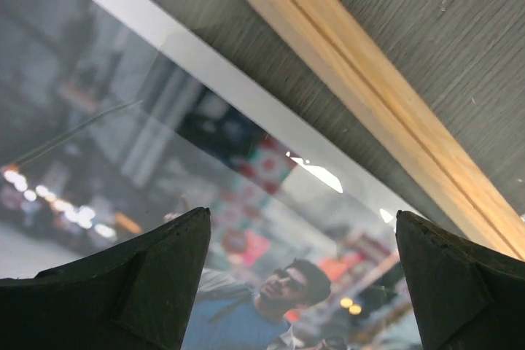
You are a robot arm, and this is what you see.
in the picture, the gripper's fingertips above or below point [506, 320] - above
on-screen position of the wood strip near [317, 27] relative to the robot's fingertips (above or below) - above
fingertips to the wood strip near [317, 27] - 8.7 centimeters
